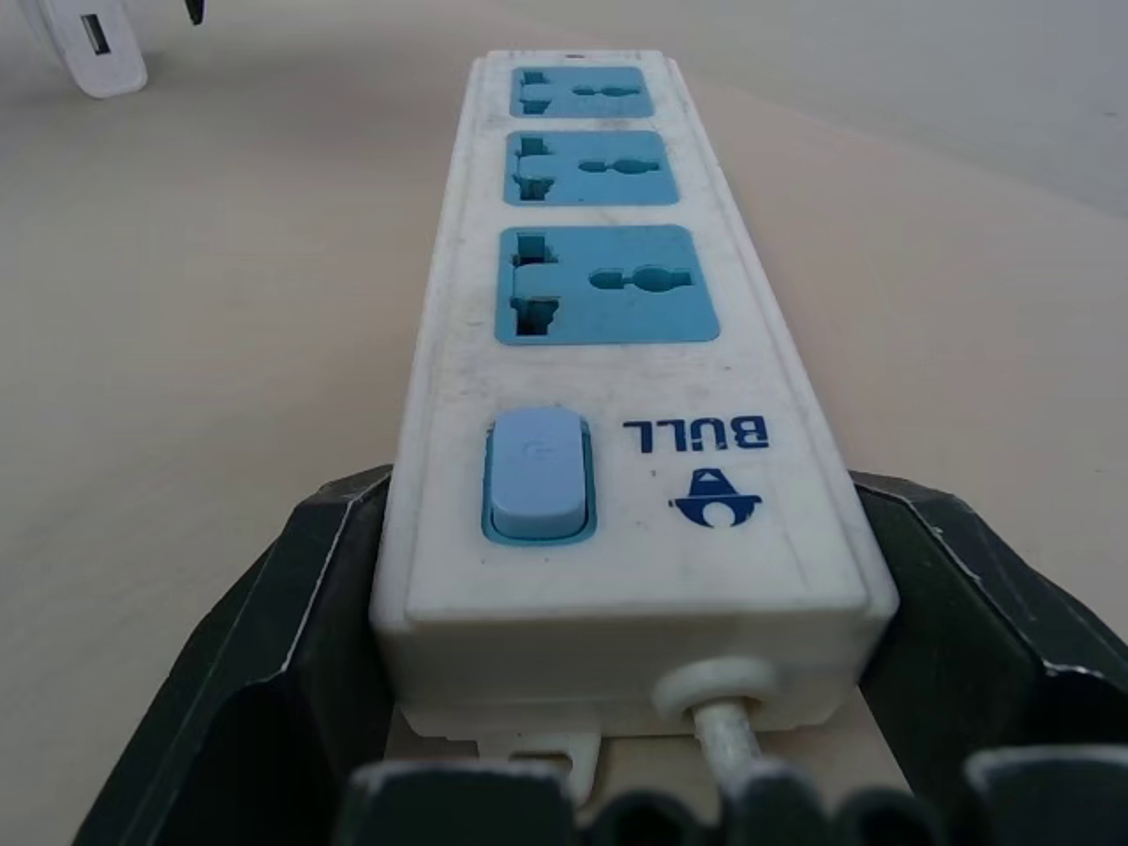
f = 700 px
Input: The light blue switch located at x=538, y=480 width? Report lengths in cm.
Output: 1.0 centimeters
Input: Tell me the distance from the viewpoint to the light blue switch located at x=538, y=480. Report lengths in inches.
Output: 3.0 inches
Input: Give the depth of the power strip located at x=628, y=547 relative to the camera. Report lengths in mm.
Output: 73 millimeters
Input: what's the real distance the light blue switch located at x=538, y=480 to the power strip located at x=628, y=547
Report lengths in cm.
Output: 1.2 centimeters
